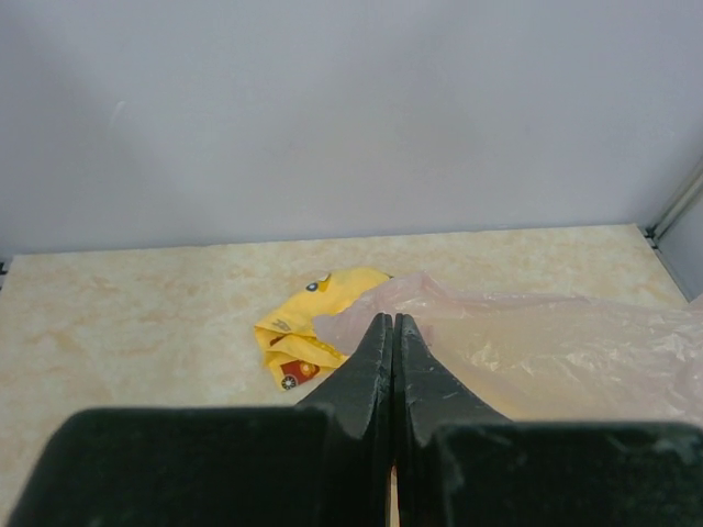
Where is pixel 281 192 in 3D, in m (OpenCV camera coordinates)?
(-0.106, -0.110, 0.746)

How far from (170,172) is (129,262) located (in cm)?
17.4

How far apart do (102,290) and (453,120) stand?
0.573 metres

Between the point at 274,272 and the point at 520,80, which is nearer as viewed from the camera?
the point at 520,80

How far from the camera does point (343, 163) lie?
28.22 inches

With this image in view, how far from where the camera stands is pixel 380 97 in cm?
63.7

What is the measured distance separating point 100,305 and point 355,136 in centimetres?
44.2

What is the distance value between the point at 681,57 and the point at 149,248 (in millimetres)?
855

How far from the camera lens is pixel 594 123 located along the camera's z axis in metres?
0.715

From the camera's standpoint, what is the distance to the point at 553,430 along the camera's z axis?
31mm

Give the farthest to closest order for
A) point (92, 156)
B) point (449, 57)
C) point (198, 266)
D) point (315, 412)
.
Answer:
point (198, 266)
point (92, 156)
point (449, 57)
point (315, 412)

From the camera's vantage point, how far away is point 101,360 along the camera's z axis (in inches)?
26.08

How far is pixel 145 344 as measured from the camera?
2.238 feet

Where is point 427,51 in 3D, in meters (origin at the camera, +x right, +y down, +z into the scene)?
(0.097, -0.269, 0.592)

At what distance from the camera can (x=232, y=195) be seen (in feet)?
2.422

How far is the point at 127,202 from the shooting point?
72.1 centimetres

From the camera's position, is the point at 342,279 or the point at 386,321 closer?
the point at 386,321
